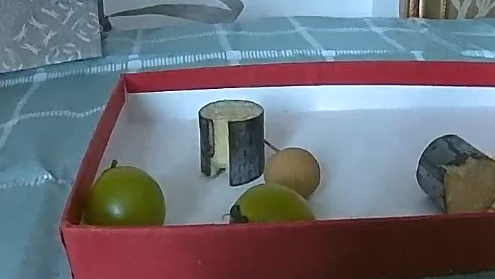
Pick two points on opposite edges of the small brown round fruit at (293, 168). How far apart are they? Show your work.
Actual size ≈ 2.6 cm
Edge pixels: (269, 159), (319, 179)
Apparent size = √((319 - 269)² + (179 - 159)²) = 54 px
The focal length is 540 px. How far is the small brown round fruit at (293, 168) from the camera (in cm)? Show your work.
Distance = focal length · actual size / apparent size = 540 · 2.6 / 54 = 26.0 cm
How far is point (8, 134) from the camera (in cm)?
36.3
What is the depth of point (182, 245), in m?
0.201
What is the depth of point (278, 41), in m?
0.541
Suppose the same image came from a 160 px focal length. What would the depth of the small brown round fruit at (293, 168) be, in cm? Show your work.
Distance = focal length · actual size / apparent size = 160 · 2.6 / 54 = 7.7 cm
